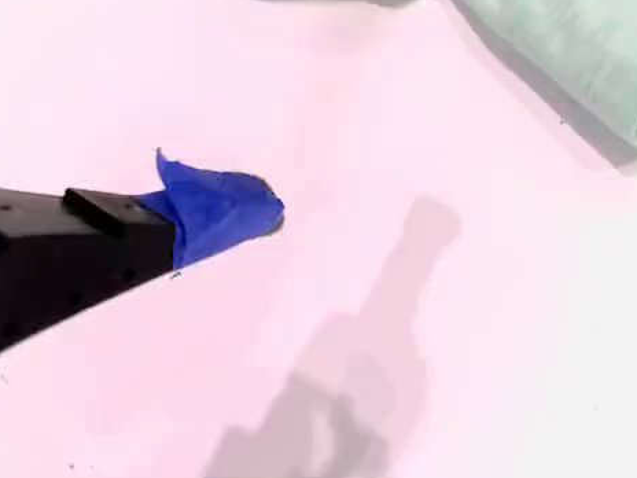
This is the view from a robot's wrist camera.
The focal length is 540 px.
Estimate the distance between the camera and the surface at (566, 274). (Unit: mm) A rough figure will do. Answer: Close to 133 mm.
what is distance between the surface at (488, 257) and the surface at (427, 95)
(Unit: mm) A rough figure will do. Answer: They're about 56 mm apart.
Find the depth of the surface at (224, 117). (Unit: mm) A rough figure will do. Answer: Estimated at 212 mm.
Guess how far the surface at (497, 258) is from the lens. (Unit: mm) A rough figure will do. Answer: Depth: 143 mm.
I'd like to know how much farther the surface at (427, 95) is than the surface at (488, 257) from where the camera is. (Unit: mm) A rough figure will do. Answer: I'd say 25 mm.
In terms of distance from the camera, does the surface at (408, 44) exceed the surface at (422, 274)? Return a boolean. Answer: true
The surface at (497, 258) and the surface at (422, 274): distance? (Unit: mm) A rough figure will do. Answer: About 21 mm, straight-line.
